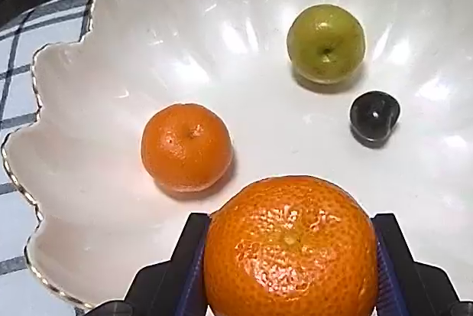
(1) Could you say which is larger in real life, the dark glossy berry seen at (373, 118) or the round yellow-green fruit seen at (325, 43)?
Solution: round yellow-green fruit
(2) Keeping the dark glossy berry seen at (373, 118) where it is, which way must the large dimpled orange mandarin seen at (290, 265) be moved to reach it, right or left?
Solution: right
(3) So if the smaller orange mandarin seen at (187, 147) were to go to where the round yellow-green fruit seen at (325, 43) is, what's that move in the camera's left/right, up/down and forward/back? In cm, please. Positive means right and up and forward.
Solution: (6.9, 5.5, 4.4)
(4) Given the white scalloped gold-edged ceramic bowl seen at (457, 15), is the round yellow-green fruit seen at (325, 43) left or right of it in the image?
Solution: left
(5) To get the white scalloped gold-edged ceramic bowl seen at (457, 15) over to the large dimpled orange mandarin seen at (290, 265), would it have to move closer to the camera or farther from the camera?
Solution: closer
